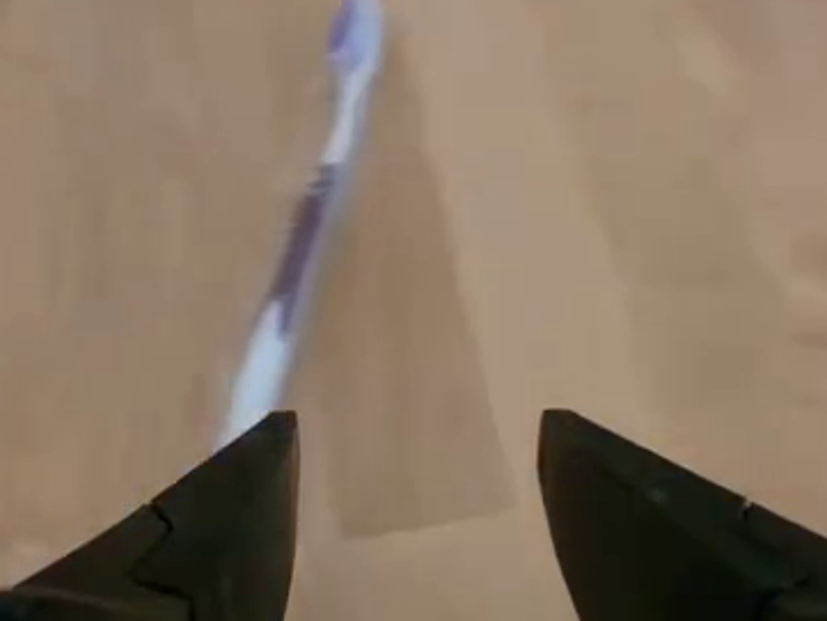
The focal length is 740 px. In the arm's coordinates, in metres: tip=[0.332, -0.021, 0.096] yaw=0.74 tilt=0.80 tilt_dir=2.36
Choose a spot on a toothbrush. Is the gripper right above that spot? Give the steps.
Toothbrush: pixel (353, 49)
Where the gripper would land: (402, 535)
Gap right in the image ~ -0.013 m
Gap up in the image ~ 0.162 m
Image right, in the arm's axes = (cos(yaw), sin(yaw)) = (cos(0.74), sin(0.74)) = (0.738, 0.674)
Image up, in the arm's axes = (-sin(yaw), cos(yaw)) = (-0.674, 0.738)
Move = gap right * image right + gap up * image up = -0.013 * (0.738, 0.674) + 0.162 * (-0.674, 0.738) = (-0.119, 0.111) m
Target = tip + move = (0.332, -0.021) + (-0.119, 0.111) = (0.213, 0.090) m
Distance to move = sqrt((-0.119)**2 + 0.111**2) = 0.163 m
Lined up (within 0.02 m)? 0.163 >= 0.02, so no
